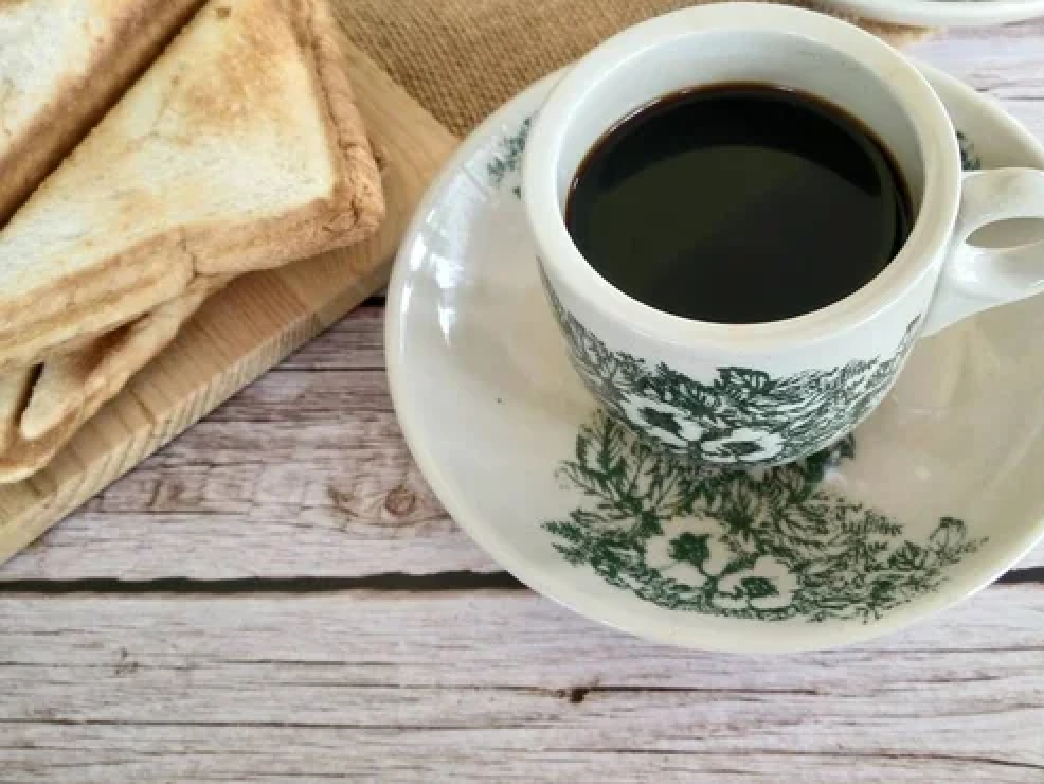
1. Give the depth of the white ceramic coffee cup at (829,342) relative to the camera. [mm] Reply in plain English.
The white ceramic coffee cup at (829,342) sits 291 millimeters from the camera.
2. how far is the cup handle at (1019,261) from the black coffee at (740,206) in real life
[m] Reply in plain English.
The segment joining the black coffee at (740,206) and the cup handle at (1019,261) has a length of 0.054 meters.
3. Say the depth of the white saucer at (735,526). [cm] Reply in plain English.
Looking through the camera, the white saucer at (735,526) is about 33.2 centimeters away.
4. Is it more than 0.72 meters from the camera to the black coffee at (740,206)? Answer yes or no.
no
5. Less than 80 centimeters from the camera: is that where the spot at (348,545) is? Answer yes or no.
yes
